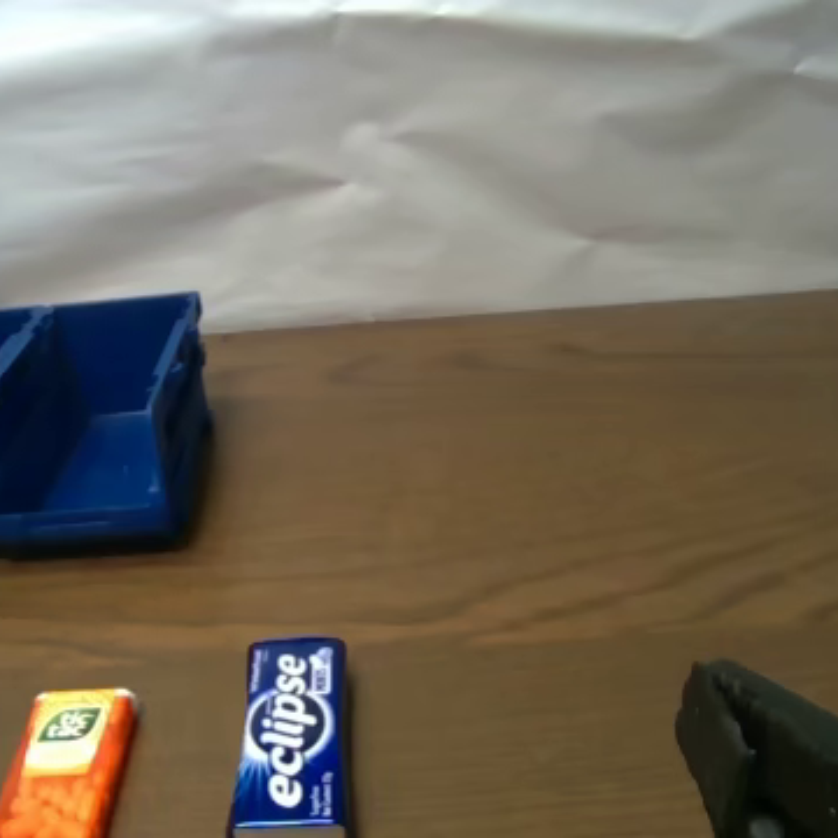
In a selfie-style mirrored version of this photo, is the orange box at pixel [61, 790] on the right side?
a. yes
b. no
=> a
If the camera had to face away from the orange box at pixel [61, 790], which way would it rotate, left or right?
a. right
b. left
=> a
